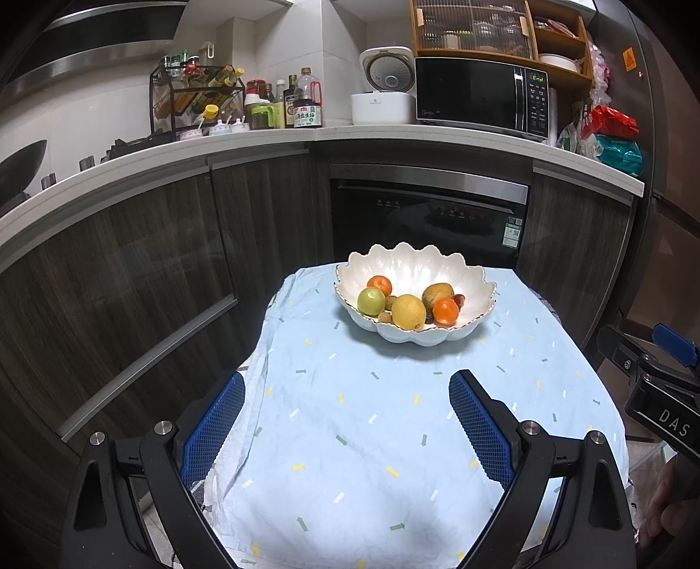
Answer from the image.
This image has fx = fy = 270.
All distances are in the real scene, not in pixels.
How far from pixel (291, 106) is pixel (552, 449)?
=> 104 cm
How far is the rice cooker near (385, 94) located from pixel (351, 377)?
=> 94 cm
Please report the distance between the lens and the yellow lemon.
=> 40 cm
Locate a light blue confetti-print cloth and estimate the distance from the camera (centimeters).
=> (372, 438), 27 cm
Next, the distance between the green apple near (371, 302) and pixel (458, 186).
=> 43 cm
What's the range from the camera to pixel (535, 263)?
=> 60 cm
